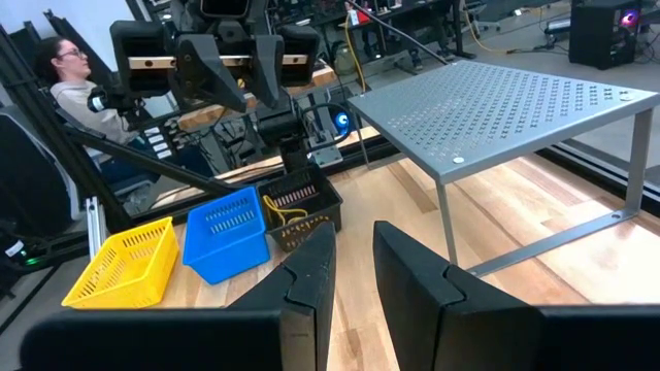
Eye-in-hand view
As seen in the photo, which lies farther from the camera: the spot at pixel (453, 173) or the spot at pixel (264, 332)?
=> the spot at pixel (453, 173)
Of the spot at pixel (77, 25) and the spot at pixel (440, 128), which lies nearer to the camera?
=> the spot at pixel (440, 128)
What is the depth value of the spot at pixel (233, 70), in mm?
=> 318 millimeters
